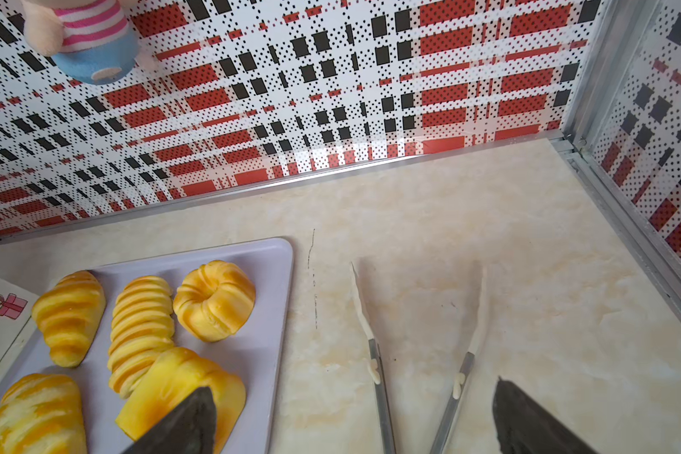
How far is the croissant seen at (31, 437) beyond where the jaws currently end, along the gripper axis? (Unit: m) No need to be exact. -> About 0.11 meters
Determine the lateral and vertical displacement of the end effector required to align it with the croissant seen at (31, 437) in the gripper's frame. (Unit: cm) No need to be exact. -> 32 centimeters left; 20 centimeters down
